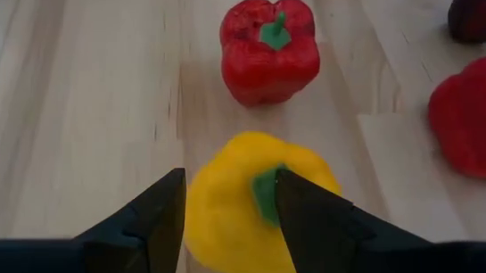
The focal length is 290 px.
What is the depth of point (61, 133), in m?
0.220
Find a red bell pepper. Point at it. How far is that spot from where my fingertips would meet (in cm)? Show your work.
Where the fingertips would meet: at (234, 184), depth ≈ 11.0 cm
Red bell pepper: at (460, 99), depth ≈ 19.5 cm
Forward = object depth - fingertip depth = 19.5 - 11.0 = 8.5 cm
Right of the fingertips ≈ 16.2 cm
Down from the fingertips ≈ -4.3 cm
Distance = √(forward² + right² + down²) = √(8.5² + 16.2² + (-4.3)²) = 18.8 cm
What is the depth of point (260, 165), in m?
0.122
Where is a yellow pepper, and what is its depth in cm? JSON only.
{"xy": [234, 241], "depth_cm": 11.9}
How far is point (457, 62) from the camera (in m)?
0.256
